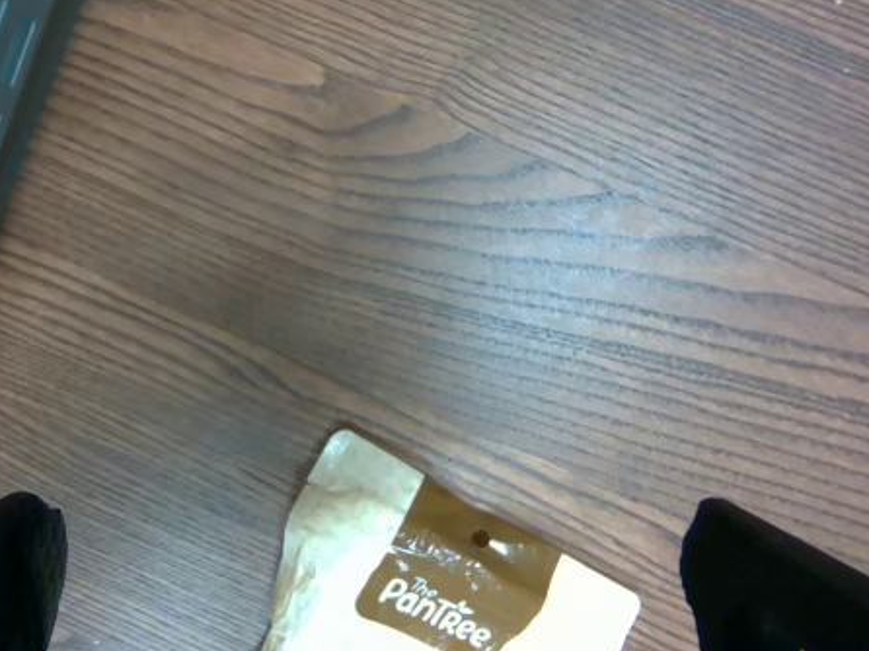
The fingertips will meet the tan pouch after a gripper-frame move of 2.4cm to the right, 14.9cm down and 12.0cm forward.
